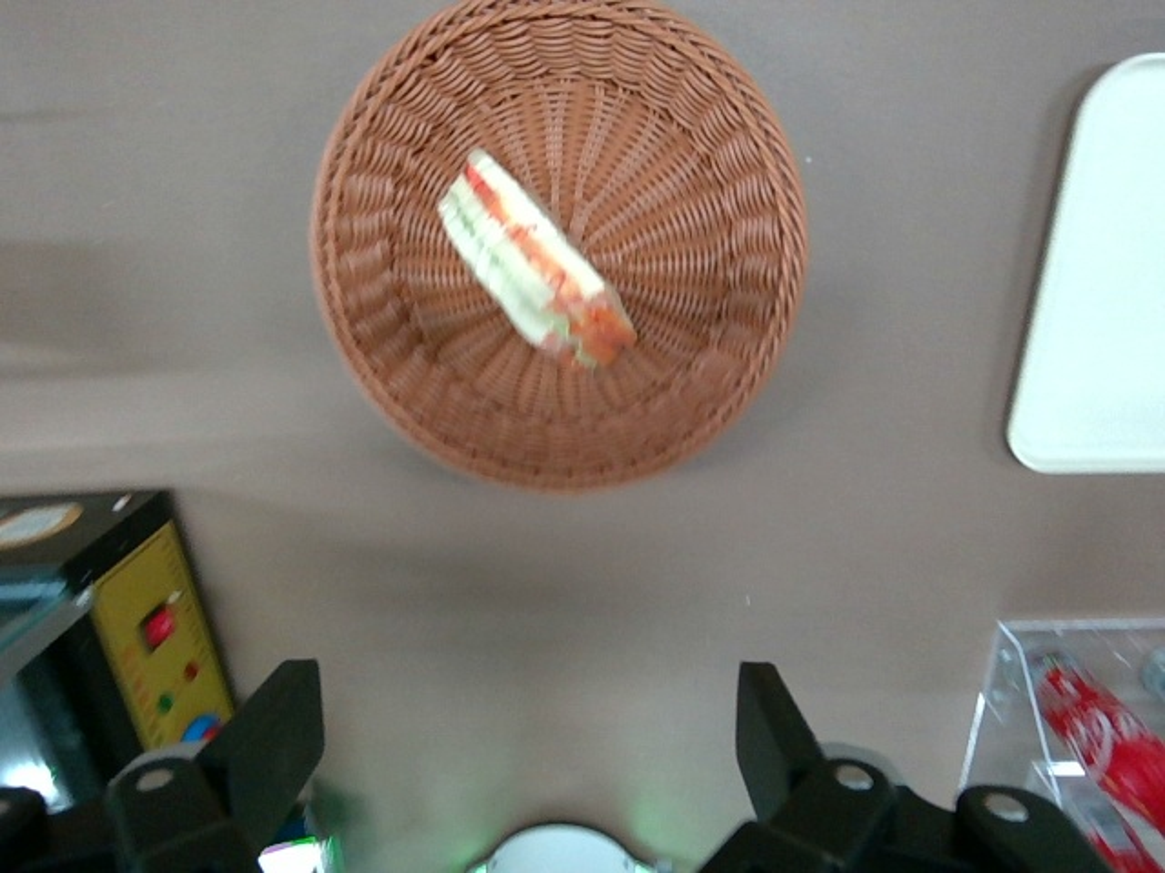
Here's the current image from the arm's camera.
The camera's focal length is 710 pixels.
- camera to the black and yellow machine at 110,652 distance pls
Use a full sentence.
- Judging by eye, the black and yellow machine at 110,652 is 459mm from the camera.
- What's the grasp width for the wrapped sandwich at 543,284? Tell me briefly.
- Edge to edge, the wrapped sandwich at 543,284 spans 49mm.
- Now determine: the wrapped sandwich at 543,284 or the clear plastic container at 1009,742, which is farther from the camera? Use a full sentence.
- Out of the wrapped sandwich at 543,284 and the clear plastic container at 1009,742, the one further from the camera is the clear plastic container.
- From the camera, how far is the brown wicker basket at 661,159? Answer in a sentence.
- The distance from the camera to the brown wicker basket at 661,159 comes out to 434mm.
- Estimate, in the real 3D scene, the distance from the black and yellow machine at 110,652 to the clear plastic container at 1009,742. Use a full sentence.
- The actual distance between the black and yellow machine at 110,652 and the clear plastic container at 1009,742 is close to 701mm.
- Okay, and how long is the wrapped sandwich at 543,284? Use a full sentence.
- Measured end to end, the wrapped sandwich at 543,284 is approximately 139mm.
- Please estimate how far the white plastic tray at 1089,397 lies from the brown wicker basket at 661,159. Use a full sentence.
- The 3D distance between the white plastic tray at 1089,397 and the brown wicker basket at 661,159 comes to 342mm.
